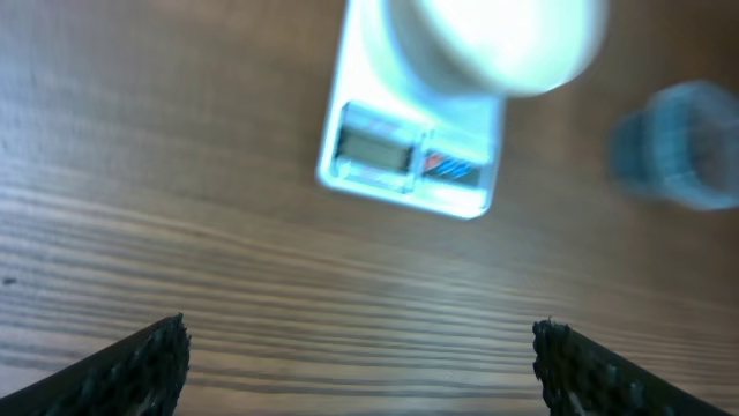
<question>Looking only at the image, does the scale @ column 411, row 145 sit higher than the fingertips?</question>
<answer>yes</answer>
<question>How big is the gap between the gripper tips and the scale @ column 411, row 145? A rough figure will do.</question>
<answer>approximately 22 centimetres</answer>
